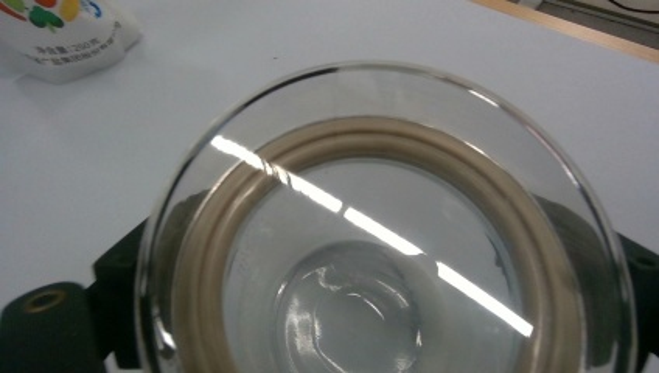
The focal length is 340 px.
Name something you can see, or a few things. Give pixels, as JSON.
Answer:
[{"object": "clear round glass jar", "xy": [373, 193]}]

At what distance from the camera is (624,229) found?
0.167 meters

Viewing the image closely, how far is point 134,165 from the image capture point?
0.194 metres

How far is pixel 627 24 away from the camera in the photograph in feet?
4.012

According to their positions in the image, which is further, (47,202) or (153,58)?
(153,58)

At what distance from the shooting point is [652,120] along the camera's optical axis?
19.9 cm

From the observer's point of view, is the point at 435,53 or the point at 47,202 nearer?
the point at 47,202

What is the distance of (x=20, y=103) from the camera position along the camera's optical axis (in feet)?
0.722

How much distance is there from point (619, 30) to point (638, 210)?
1.483 metres

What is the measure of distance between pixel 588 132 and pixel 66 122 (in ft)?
1.044

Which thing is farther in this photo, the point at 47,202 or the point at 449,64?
the point at 449,64

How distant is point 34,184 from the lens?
0.623 feet

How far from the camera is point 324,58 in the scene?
0.766 feet

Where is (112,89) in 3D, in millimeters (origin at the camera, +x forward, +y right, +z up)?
(224, -145, 65)

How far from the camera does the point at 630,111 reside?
0.203 metres

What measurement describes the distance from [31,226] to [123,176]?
0.165ft

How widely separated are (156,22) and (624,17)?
164.0cm

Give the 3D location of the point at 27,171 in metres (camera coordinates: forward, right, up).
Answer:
(0.194, -0.175, 0.008)
